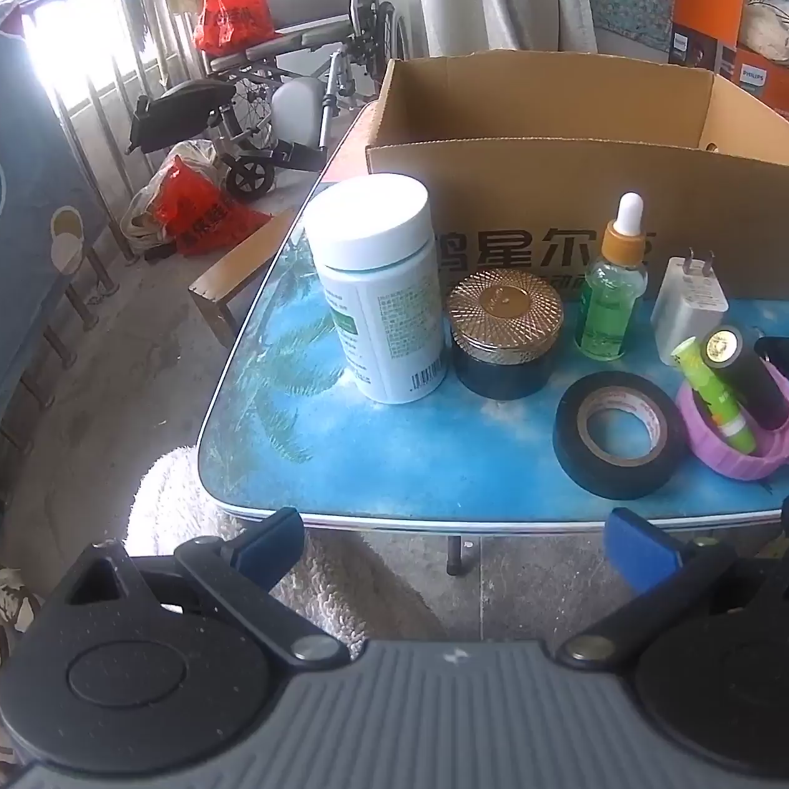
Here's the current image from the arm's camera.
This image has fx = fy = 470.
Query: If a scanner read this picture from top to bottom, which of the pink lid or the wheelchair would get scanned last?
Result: the pink lid
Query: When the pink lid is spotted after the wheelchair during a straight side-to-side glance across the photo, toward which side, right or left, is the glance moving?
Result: right
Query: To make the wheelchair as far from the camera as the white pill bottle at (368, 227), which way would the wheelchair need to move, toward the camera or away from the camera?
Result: toward the camera
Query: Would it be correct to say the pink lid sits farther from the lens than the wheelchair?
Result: no
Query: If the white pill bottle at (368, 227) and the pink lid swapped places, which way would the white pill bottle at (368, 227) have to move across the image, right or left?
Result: right
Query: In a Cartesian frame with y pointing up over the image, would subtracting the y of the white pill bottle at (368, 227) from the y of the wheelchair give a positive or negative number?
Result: positive
